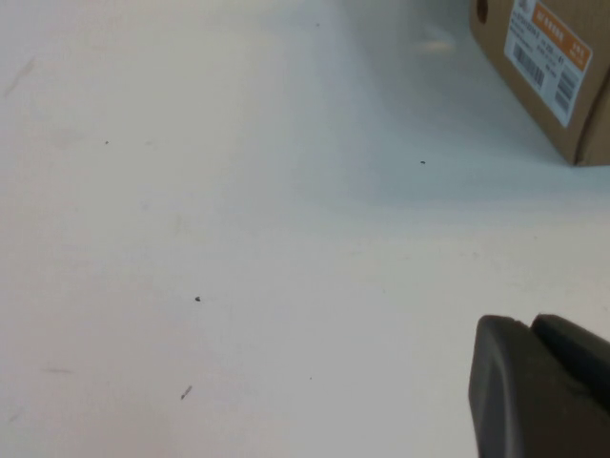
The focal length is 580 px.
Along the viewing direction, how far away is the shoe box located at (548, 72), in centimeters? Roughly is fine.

37 cm

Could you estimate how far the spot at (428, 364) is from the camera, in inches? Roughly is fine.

10 in

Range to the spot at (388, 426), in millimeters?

230 mm

